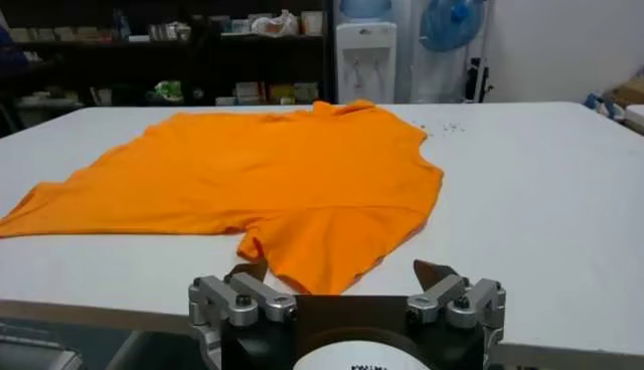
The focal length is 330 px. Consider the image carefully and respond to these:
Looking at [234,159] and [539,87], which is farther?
[539,87]

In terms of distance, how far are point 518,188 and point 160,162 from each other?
0.530 meters

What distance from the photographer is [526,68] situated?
1971mm

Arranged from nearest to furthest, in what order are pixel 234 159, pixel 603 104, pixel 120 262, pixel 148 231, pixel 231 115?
pixel 120 262, pixel 148 231, pixel 234 159, pixel 231 115, pixel 603 104

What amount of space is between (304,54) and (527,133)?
1.664 meters

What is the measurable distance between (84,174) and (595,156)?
30.41 inches

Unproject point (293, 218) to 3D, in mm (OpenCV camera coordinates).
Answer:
(-35, 32, 372)

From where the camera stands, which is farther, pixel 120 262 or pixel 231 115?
pixel 231 115

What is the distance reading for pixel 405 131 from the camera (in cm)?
59.1

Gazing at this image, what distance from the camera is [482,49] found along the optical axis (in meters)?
1.597

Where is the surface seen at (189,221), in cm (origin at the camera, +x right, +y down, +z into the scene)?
(-16.0, 3.7, 39.0)

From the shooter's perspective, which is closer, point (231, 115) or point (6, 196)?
point (6, 196)

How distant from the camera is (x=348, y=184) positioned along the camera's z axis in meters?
0.450

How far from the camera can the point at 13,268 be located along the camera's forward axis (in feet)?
1.111

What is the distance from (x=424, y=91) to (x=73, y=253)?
6.739 feet

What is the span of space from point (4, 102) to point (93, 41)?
59.1cm

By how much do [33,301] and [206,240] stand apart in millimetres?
157

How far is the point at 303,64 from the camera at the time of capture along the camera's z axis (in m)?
2.026

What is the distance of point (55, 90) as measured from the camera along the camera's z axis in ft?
7.134

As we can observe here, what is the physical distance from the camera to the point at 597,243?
32.9cm

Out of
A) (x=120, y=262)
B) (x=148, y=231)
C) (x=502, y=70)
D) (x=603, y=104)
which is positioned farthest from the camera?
(x=502, y=70)

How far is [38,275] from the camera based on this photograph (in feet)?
1.075

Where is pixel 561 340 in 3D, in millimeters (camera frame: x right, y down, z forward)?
(177, 112, 244)
